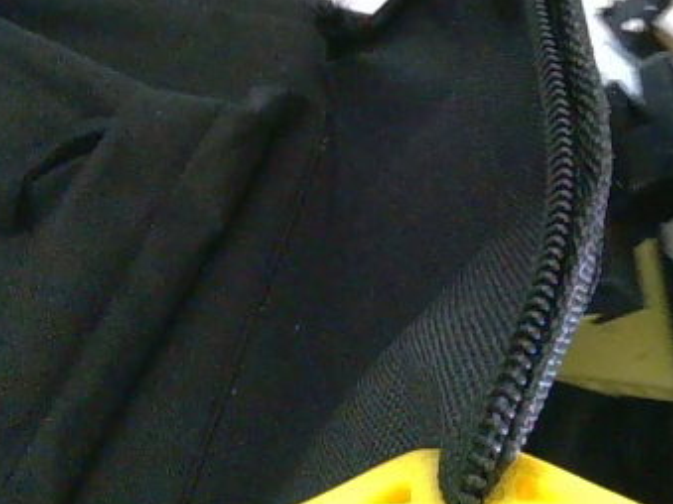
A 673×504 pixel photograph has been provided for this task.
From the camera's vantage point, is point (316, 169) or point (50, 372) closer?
point (50, 372)

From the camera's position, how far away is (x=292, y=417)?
10.96 inches

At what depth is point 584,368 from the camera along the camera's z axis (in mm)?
235

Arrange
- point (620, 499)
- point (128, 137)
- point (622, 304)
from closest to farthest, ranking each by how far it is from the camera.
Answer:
point (620, 499) < point (622, 304) < point (128, 137)

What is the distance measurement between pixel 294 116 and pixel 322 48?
1.36 inches

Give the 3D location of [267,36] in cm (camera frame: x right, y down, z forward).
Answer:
(-2.8, -9.0, 32.7)

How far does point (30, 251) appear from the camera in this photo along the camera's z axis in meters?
0.280

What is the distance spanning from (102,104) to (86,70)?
15 millimetres

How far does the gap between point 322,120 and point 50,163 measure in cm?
10.1

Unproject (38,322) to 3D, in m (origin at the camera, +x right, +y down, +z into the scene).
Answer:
(-0.094, 0.022, 0.269)

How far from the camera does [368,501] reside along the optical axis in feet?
0.265

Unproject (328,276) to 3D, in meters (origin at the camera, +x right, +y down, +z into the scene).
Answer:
(-0.002, 0.009, 0.294)

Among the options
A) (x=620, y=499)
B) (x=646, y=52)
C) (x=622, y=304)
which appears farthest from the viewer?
(x=646, y=52)

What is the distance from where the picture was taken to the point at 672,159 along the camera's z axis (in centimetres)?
17.9

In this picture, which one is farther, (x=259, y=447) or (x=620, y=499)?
(x=259, y=447)

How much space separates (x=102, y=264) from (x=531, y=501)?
0.731ft

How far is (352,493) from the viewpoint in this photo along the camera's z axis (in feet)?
0.270

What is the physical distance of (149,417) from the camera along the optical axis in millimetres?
271

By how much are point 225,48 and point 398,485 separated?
0.268 meters

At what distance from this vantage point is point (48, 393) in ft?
0.867

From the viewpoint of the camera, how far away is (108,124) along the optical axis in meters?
0.300

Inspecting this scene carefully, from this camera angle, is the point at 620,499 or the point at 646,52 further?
the point at 646,52
